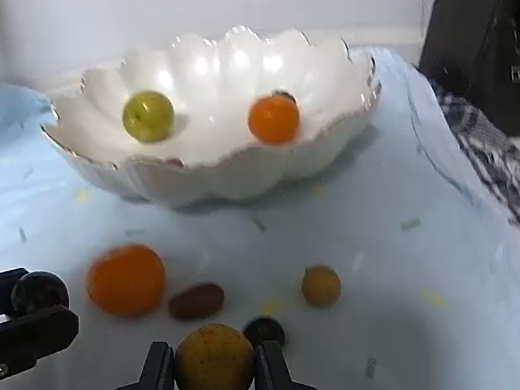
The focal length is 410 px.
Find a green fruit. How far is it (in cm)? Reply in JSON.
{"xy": [148, 116], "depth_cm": 34.4}
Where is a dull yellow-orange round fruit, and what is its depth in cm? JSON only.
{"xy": [213, 356], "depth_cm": 11.5}
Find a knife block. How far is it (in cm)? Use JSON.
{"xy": [472, 56], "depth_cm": 30.4}
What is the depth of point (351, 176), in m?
0.290
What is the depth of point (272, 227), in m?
0.265
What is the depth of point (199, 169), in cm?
22.9
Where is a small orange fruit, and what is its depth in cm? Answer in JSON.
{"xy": [126, 279], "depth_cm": 21.6}
